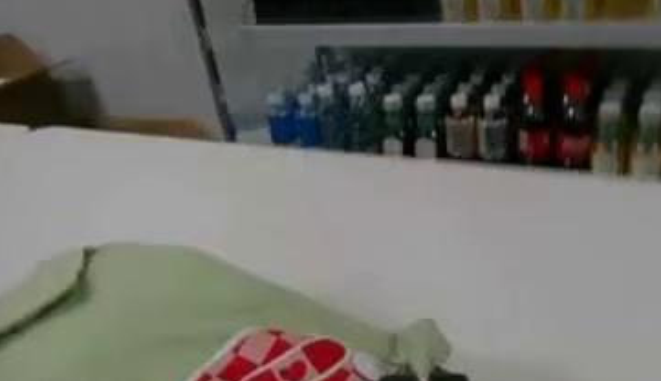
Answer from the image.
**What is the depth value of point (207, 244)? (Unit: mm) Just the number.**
411

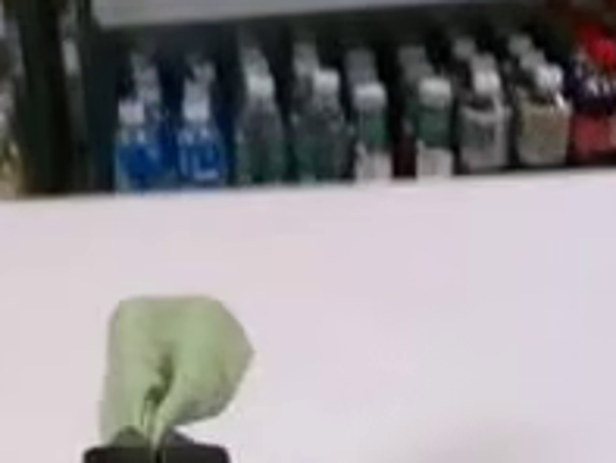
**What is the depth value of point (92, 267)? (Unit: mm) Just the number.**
513

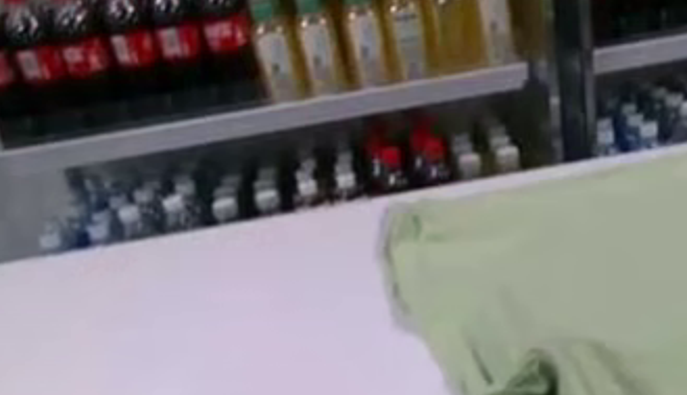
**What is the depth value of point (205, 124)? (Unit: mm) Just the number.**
1171

